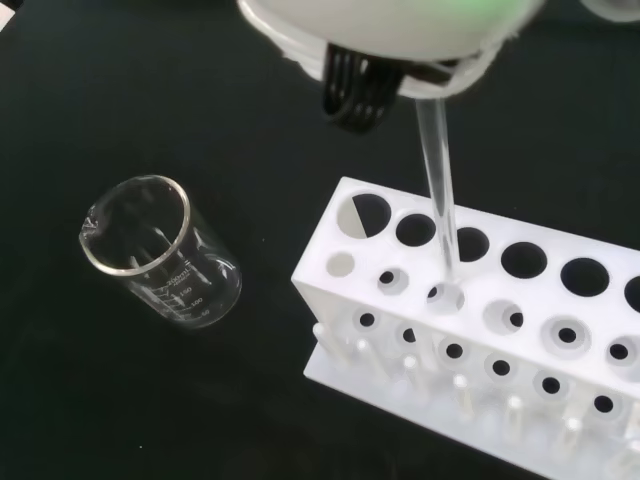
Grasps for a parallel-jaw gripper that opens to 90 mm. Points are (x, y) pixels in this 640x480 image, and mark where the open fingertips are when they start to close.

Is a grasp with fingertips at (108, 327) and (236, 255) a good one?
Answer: No

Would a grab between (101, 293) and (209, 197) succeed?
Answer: Yes

